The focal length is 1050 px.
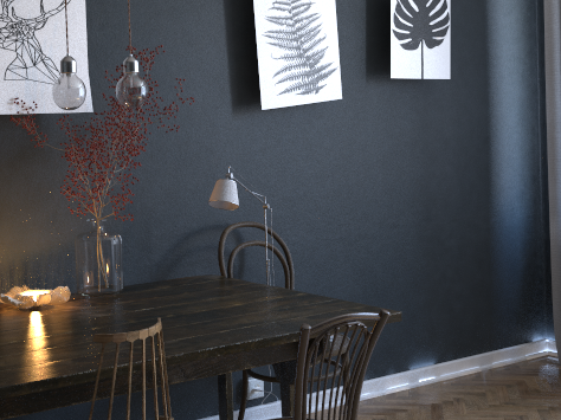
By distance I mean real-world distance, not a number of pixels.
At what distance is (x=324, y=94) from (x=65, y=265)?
144 cm

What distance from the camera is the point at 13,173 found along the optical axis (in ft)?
13.0

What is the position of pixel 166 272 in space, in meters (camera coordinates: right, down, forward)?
(-0.48, 0.26, 4.42)

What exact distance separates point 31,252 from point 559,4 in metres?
3.04

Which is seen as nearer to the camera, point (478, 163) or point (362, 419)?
point (362, 419)

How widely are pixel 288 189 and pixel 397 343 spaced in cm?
103

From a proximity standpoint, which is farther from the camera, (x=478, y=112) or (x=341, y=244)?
(x=478, y=112)

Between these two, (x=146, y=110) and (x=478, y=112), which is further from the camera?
(x=478, y=112)

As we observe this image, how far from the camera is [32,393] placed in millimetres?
2989

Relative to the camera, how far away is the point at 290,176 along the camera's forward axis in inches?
189

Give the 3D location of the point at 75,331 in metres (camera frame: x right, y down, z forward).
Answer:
(-0.65, 0.39, 3.32)

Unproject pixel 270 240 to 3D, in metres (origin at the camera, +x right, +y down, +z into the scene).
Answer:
(-0.05, 0.14, 4.76)

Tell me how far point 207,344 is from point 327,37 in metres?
2.09

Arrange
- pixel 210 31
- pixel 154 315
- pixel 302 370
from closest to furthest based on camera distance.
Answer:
pixel 302 370 → pixel 154 315 → pixel 210 31

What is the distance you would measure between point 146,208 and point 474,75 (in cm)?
207

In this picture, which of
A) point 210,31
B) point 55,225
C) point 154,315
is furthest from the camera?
point 210,31

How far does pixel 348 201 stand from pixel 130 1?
4.82 feet

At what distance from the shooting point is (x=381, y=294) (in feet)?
17.0

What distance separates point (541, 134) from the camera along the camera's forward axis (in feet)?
19.2

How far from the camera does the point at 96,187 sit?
4049mm

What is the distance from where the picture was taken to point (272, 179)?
4740 mm

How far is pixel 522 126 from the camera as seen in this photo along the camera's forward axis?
227 inches

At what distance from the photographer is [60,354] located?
9.89ft
